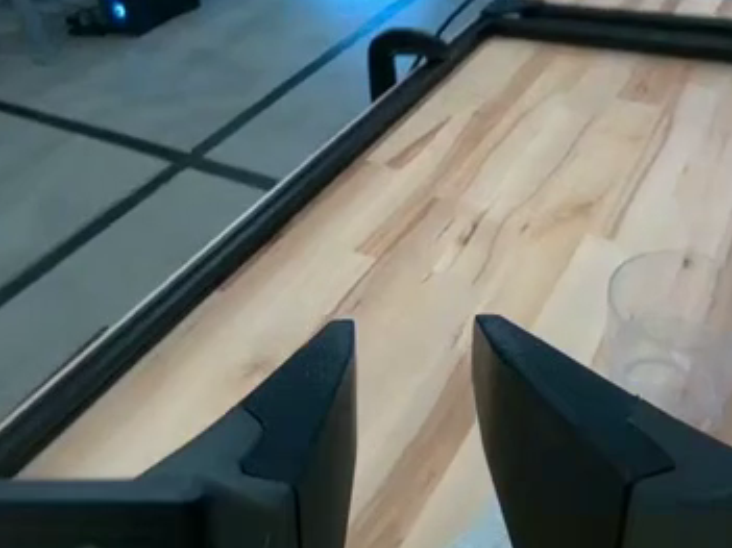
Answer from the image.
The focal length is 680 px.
**Question:** Along the tool's pointing axis, how far past the tip is the cup near <674, 328>? Use a full sentence.
**Answer:** The cup near <674, 328> lies ahead of the gripper tips, along the gripper axis, by 29.3 cm.

**Question:** can u tell if the cup near <674, 328> is left or right of gripper
Use a full sentence.
**Answer:** Relative to the gripper, the cup near <674, 328> is on the right.

